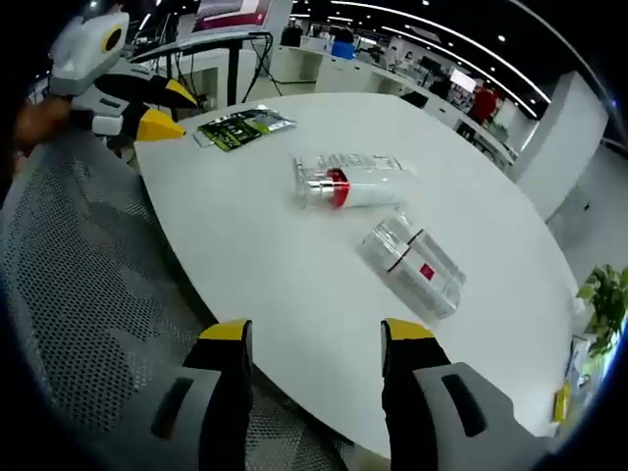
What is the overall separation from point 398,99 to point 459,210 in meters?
0.835

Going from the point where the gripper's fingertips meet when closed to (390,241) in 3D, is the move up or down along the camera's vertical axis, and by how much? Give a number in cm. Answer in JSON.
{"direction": "up", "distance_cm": 4.5}

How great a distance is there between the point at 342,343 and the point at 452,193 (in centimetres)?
36.4

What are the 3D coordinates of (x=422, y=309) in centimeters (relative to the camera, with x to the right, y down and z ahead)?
(11.2, 8.2, 18.7)

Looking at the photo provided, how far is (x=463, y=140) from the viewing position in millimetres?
729

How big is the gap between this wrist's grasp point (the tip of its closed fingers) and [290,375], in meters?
0.063

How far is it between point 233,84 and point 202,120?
1.320ft

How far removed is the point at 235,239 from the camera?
0.192 m

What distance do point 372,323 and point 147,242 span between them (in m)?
0.236

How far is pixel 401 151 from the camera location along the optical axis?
399mm

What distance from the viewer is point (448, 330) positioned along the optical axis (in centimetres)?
17.6

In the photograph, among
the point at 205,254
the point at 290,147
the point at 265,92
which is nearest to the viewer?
the point at 205,254

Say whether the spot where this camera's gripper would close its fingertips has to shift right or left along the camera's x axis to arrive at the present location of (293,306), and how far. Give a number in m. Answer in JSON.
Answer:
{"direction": "left", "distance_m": 0.030}

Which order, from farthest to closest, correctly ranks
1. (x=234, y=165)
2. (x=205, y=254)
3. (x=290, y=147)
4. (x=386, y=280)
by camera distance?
(x=290, y=147) → (x=234, y=165) → (x=386, y=280) → (x=205, y=254)

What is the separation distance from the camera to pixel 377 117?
0.512m

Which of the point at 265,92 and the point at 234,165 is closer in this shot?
the point at 234,165

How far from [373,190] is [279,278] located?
0.147 m

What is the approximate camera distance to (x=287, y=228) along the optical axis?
214 mm

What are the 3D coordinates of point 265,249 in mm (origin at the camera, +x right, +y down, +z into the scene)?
(-48, 17, 193)

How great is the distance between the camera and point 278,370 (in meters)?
0.131

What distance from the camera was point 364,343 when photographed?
157 millimetres

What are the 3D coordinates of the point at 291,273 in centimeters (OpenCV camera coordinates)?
(-2.2, 3.8, 18.5)

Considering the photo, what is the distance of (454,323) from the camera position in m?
0.183

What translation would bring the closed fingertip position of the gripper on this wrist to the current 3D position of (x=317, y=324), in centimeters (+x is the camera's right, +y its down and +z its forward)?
(-1.0, 2.2, 3.3)

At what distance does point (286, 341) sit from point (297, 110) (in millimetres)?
455

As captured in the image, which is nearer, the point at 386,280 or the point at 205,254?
the point at 205,254

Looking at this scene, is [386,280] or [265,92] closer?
[386,280]
